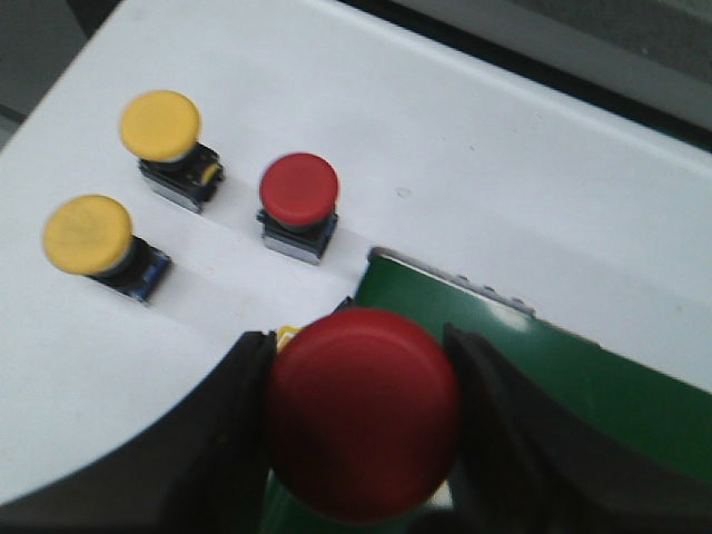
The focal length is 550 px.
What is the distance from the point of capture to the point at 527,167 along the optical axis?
1.174ft

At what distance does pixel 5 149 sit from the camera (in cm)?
33.6

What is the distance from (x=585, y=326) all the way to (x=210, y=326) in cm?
21.7

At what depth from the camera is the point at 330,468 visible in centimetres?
6.4

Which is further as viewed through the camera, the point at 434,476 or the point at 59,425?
the point at 59,425

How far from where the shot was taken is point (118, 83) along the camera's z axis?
1.164ft

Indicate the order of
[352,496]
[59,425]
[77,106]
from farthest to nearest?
1. [77,106]
2. [59,425]
3. [352,496]

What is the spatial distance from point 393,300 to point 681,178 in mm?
238

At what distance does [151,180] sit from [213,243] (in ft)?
0.16

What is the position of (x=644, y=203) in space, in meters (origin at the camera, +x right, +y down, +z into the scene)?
(0.185, -0.027, 0.356)

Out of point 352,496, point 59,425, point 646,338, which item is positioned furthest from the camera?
point 646,338

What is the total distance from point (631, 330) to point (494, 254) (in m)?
0.09

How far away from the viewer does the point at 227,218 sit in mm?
332

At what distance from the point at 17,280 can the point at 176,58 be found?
0.553 feet

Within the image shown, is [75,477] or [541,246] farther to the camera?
[541,246]

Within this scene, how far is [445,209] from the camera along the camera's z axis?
34.3 centimetres

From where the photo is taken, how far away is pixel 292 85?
0.36 m

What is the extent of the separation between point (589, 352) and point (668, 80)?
19.5cm

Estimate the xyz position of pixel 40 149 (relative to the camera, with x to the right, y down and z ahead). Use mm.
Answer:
(-193, -58, 337)

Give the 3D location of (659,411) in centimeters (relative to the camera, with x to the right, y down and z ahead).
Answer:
(13.2, 7.3, 24.3)

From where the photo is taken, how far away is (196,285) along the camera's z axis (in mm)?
318

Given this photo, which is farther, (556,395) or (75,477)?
(556,395)

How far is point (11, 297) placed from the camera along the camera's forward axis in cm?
30.8
